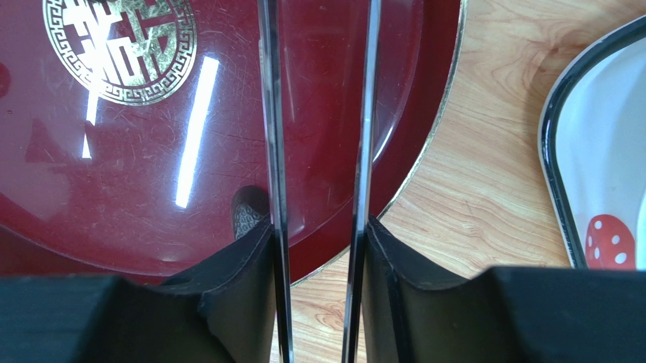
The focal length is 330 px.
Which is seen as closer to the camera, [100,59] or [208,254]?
[100,59]

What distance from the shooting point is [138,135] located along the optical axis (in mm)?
169

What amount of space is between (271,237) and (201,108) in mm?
88

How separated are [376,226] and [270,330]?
52 millimetres

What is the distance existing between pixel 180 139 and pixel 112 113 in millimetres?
36

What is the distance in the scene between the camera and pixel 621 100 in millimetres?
157

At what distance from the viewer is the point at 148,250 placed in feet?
0.64

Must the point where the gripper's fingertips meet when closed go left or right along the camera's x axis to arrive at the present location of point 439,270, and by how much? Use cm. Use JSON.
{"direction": "right", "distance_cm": 3.0}

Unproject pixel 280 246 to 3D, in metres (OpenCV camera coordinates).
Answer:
(-0.015, 0.026, 0.126)

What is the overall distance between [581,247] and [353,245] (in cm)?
14.1

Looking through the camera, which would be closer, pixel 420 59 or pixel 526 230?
pixel 420 59

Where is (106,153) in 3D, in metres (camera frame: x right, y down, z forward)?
(-0.113, -0.015, 0.172)

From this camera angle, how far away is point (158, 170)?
0.579ft

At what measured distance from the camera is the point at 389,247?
3.82 inches

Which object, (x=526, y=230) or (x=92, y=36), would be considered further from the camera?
(x=526, y=230)

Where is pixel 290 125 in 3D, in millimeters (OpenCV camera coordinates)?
(-14, -28, 168)

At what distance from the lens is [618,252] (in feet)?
0.64

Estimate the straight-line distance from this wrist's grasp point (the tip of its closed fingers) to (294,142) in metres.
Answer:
0.04

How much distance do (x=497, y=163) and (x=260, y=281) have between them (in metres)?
0.15

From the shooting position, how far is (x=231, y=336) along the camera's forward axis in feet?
0.22

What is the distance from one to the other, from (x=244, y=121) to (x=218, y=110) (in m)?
0.01

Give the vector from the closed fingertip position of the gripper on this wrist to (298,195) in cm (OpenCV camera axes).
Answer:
(-1.1, -0.9, 3.2)

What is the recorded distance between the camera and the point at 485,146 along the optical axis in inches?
6.89

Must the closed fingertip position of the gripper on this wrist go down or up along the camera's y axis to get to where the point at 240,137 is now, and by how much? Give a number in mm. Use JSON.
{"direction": "up", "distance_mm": 40}

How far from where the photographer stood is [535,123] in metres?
0.17
